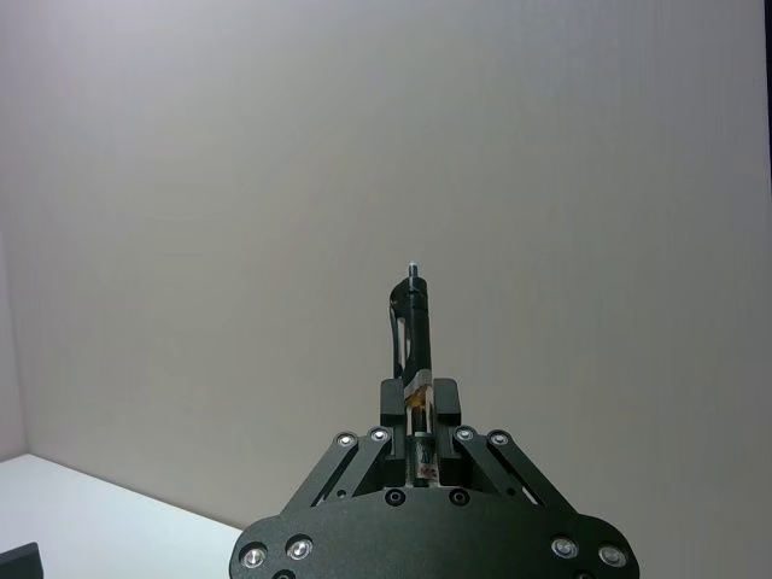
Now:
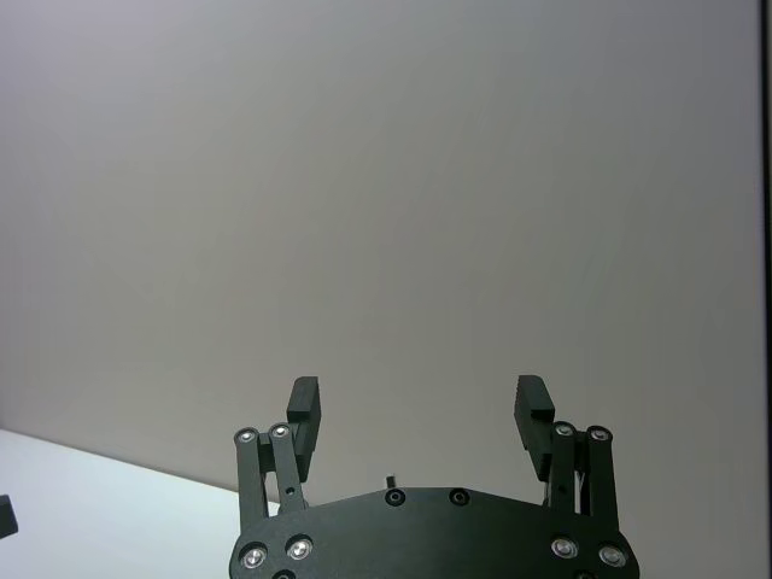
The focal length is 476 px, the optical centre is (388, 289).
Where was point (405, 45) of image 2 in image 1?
[424, 115]
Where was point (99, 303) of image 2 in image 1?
[128, 340]
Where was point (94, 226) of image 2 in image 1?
[127, 267]
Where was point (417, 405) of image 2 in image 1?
hidden
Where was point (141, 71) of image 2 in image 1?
[178, 127]
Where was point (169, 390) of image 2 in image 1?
[189, 428]
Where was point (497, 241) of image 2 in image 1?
[509, 304]
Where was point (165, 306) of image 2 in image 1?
[190, 348]
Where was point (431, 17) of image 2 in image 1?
[448, 90]
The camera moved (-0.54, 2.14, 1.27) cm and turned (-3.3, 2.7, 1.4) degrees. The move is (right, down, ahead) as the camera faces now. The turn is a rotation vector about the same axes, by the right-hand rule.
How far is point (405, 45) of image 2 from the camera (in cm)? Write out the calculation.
In image 1: (424, 115)
Lens distortion: small
With the camera's turn undone = (424, 115) rotated by (3.3, -2.7, -1.4) degrees = (397, 83)
Parallax in y = 83 − 45 = 38 px
Pixels from centre = 83 − 289 = -206 px
Depth = (focal length × move down − pixels from centre × move ahead) / parallax = (476 × 2.14 − (-206) × 1.27) / 38 = (1018.64 − (-261.62)) / 38 = 1280.26 / 38 = 33.7 cm
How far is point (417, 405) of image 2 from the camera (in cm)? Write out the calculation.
In image 1: hidden, so can't triangulate
Depth ≈ 36.9 cm
